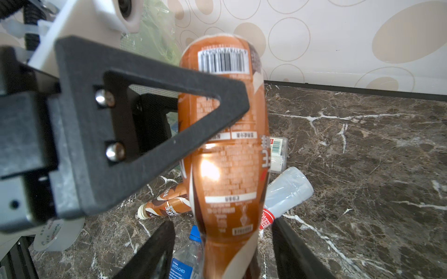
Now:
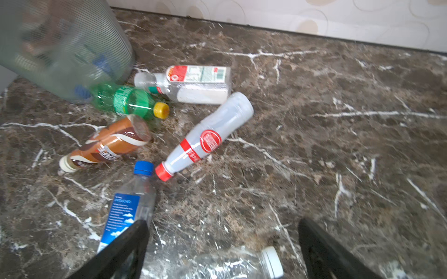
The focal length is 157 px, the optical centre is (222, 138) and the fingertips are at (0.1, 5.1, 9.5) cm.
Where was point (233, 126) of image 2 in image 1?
[289, 206]
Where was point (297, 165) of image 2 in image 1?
[378, 273]
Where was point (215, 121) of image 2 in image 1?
[269, 198]
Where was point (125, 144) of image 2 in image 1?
[184, 205]
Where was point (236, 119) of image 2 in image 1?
[292, 199]
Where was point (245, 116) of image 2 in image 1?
[303, 196]
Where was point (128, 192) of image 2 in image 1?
[183, 260]
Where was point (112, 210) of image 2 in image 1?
[169, 276]
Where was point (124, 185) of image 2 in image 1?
[181, 250]
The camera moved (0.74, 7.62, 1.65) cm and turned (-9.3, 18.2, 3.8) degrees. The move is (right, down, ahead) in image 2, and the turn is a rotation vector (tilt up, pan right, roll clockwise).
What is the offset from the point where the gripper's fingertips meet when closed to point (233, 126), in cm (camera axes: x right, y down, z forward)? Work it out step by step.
Same point in image 1: (289, 206)
Lens distortion: small, but non-square pixels can throw off triangulation
Estimated depth ≈ 28.1 cm
Right of the camera ≈ 2.1 cm
Down from the camera ≈ -2.0 cm
From the fingertips = (right, down, depth) - fingertips = (2.1, -2.0, 28.1) - (0.1, 5.1, 9.5) = (2.0, -7.1, 18.6) cm
Between the fingers? no
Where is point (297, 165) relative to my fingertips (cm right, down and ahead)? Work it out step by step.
Same point in image 1: (378, 273)
Lens distortion: small, but non-square pixels can throw off triangulation
Estimated depth ≈ 28.9 cm
Right of the camera ≈ 13.9 cm
Down from the camera ≈ 4.7 cm
From the fingertips = (right, down, depth) - fingertips = (13.9, 4.7, 28.9) - (0.1, 5.1, 9.5) = (13.8, -0.4, 19.4) cm
Between the fingers? no
